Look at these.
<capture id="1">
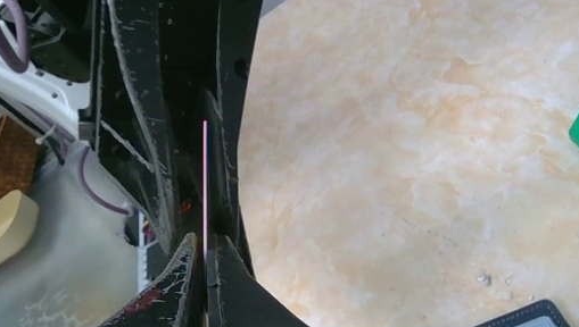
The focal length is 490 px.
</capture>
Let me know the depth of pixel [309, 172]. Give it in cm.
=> About 48.6 cm.
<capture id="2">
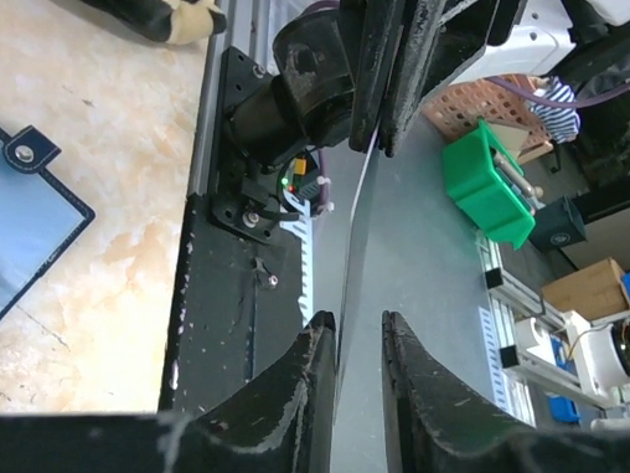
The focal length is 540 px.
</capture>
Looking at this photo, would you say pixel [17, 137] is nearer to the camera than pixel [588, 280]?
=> Yes.
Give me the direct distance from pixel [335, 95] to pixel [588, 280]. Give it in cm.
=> About 342.0 cm.
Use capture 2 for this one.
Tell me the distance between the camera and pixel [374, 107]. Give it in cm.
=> About 13.6 cm.
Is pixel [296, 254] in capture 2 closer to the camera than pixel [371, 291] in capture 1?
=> No.
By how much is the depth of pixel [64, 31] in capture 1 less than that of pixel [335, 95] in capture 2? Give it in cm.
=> 8.0 cm.
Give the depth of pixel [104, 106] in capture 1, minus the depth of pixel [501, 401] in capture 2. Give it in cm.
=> -45.7 cm.
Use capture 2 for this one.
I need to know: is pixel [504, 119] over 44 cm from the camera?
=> Yes.
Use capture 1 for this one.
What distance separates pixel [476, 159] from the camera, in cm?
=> About 40.1 cm.
